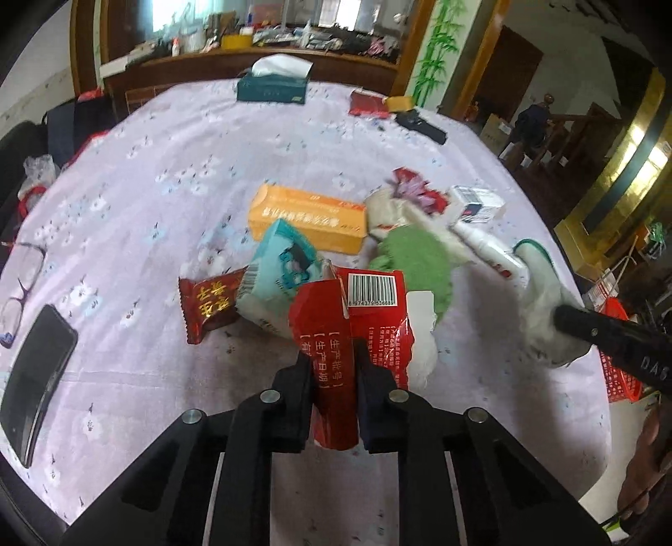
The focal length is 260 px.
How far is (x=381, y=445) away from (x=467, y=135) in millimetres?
728

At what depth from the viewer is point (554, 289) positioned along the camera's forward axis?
0.146 m

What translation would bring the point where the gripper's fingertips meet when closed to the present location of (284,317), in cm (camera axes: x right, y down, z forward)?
(-3.1, -1.1, 2.7)

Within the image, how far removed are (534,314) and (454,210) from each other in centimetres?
16.4

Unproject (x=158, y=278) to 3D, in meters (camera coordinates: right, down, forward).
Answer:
(-0.151, -0.001, 0.184)

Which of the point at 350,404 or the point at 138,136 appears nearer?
the point at 350,404

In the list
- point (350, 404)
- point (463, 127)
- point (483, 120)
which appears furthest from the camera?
point (483, 120)

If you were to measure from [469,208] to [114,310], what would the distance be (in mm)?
385

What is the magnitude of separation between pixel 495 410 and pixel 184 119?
0.605 m

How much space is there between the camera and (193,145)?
300 mm

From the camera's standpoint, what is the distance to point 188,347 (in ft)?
0.526

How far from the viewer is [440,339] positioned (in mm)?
201

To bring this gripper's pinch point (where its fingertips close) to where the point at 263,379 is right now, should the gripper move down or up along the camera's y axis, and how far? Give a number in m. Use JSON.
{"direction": "down", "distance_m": 0.033}

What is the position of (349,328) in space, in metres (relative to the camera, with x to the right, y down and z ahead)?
(0.006, 0.019, 0.098)

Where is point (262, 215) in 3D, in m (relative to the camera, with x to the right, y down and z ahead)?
(-0.062, -0.055, 0.212)

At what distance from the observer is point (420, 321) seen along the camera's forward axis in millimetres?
134

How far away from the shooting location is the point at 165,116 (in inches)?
13.86

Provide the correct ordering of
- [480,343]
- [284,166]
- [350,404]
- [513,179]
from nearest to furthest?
[350,404] < [480,343] < [284,166] < [513,179]

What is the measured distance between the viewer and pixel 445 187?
13.41 inches

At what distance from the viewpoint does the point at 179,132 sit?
32.0 centimetres

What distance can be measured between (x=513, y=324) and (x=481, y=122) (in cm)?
471.1

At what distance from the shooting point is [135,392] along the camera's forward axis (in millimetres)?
131

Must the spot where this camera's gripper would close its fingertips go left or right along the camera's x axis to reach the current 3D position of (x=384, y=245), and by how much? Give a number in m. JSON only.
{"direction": "right", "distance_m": 0.036}

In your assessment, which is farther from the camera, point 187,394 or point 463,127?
point 463,127

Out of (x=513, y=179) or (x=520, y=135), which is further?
(x=520, y=135)

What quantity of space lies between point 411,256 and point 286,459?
0.156m

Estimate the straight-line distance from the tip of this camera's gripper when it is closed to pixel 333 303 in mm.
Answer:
39
